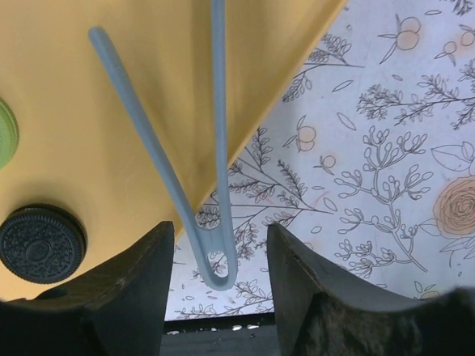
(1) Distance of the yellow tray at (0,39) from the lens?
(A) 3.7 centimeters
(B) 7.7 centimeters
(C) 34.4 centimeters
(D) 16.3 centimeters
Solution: D
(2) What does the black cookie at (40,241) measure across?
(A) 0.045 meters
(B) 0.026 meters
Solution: A
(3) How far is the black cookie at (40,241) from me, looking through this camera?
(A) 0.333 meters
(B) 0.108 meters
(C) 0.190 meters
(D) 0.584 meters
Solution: C
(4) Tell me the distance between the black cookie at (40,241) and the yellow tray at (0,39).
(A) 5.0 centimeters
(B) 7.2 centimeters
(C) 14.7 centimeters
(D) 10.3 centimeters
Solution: D
